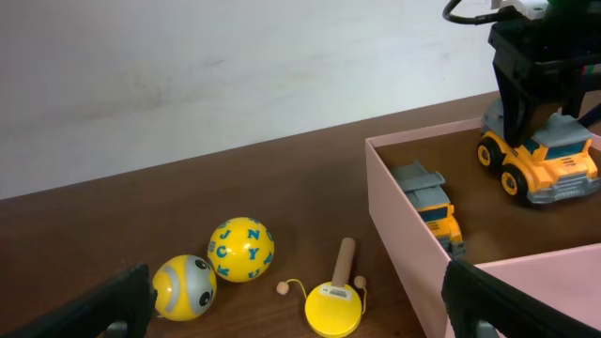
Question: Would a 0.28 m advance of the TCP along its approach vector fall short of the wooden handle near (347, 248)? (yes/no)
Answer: No

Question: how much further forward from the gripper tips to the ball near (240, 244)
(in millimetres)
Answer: Approx. 151 mm

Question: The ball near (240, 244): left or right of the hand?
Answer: Left

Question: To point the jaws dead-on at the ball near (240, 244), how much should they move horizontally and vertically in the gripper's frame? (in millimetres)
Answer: 56 mm to the left and 114 mm down

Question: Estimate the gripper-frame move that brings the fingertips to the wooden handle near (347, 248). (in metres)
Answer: 0.048 m to the right, 0.138 m down and 0.175 m forward

